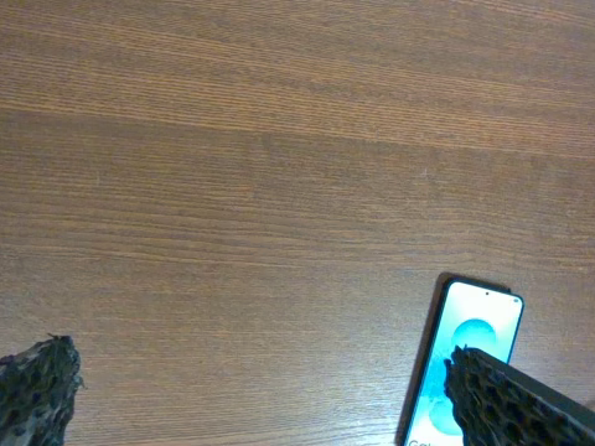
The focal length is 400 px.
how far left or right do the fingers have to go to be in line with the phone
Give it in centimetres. Probably 18.1 cm right.
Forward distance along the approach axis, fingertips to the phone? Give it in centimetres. About 20.6 cm, forward only.
